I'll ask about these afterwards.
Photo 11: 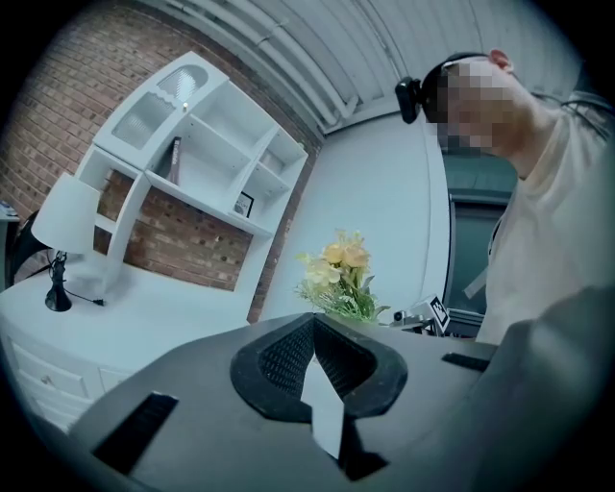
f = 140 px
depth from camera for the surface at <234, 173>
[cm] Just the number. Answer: 80.4
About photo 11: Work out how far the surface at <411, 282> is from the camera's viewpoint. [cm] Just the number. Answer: 58.5
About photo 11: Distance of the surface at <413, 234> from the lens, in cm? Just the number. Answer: 65.0
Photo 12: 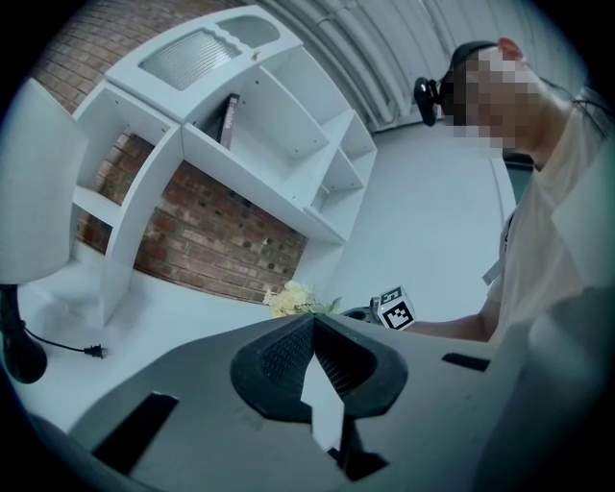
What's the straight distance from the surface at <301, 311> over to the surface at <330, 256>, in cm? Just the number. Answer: 40.8
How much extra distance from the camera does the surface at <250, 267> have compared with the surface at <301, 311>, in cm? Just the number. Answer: 38.2
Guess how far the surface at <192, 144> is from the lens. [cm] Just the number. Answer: 26.8
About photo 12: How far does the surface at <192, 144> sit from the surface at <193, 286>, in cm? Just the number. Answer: 52.9
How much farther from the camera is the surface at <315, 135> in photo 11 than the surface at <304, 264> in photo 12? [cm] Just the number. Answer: 62.6
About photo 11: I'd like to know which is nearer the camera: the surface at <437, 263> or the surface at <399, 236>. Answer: surface at <437, 263>
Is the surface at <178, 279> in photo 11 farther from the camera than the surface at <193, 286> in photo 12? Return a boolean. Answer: True
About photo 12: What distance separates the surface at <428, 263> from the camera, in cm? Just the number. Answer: 64.6
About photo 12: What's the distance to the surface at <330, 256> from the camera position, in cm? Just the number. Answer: 67.4
